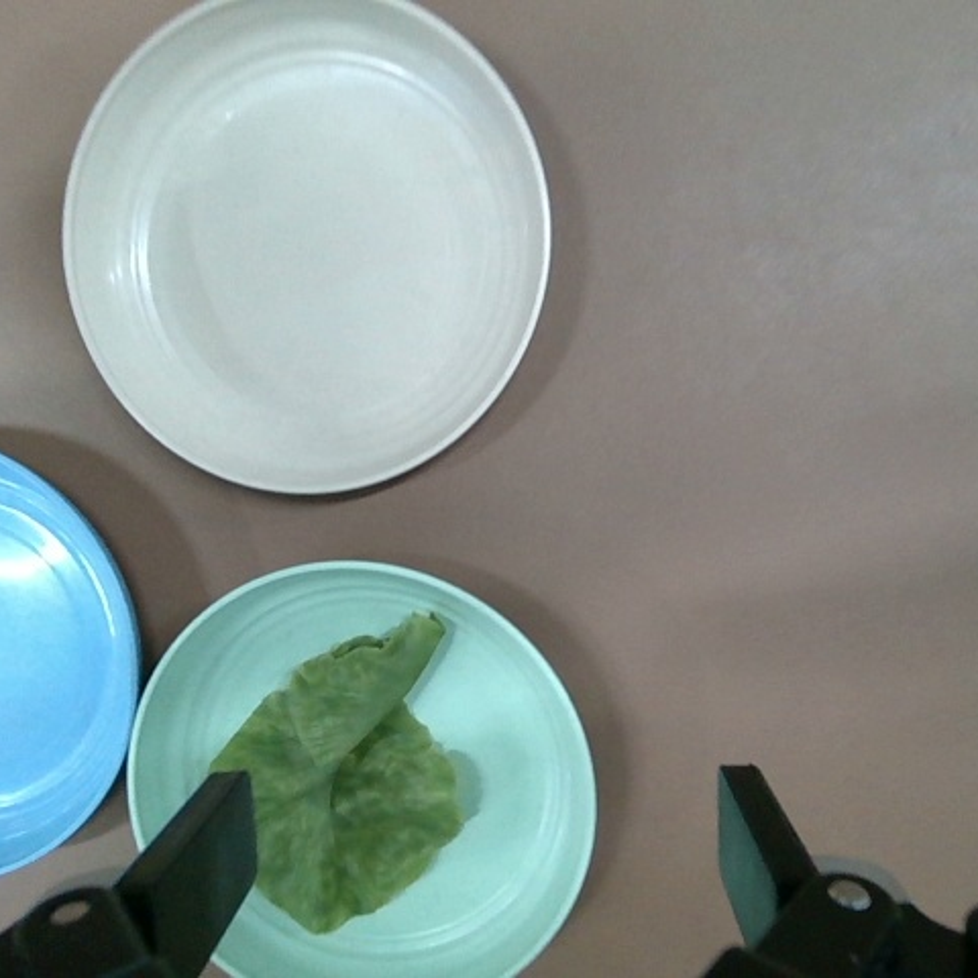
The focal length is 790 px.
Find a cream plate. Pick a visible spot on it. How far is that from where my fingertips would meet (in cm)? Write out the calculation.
Where the fingertips would meet: at (489, 779), depth ≈ 16.4 cm
Cream plate: at (306, 198), depth ≈ 32.4 cm
Forward = object depth - fingertip depth = 32.4 - 16.4 = 16.0 cm
Right of the fingertips ≈ -8.6 cm
Down from the fingertips ≈ -18.1 cm
Total distance = √(forward² + right² + down²) = √(16.0² + (-8.6)² + (-18.1)²) = 25.6 cm
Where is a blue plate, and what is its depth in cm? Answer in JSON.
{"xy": [9, 610], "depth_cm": 34.9}
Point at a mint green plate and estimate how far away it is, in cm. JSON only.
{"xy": [492, 901], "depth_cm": 33.8}
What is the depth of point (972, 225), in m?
0.304
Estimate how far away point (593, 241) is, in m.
0.319
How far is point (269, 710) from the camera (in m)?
0.332
